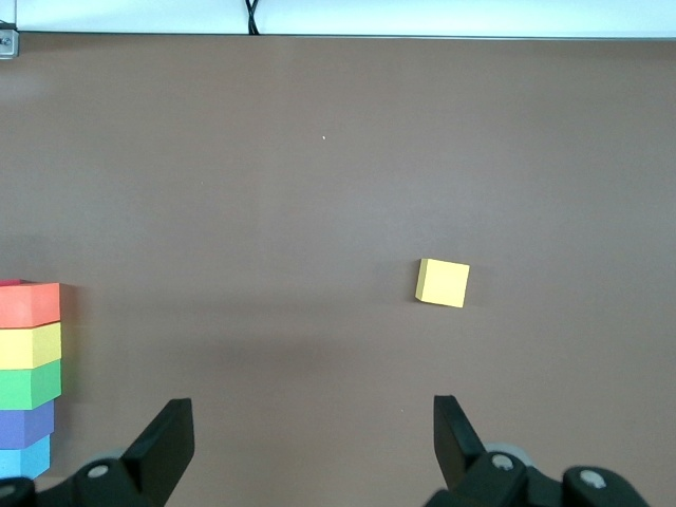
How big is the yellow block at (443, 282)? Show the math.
True size: about 6.7 cm
Opposite edges: (419, 279), (465, 286)
Apparent size = sqrt((465 - 419)^2 + (286 - 279)^2) = 47 px
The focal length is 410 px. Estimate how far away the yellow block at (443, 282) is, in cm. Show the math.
Depth = focal length * true size / apparent size = 410 * 6.7 / 47 = 58.4 cm
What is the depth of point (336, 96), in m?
0.648
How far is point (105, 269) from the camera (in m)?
0.664
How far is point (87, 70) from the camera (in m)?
0.661
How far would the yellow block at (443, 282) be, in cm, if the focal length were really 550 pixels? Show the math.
Depth = focal length * true size / apparent size = 550 * 6.7 / 47 = 78.4 cm
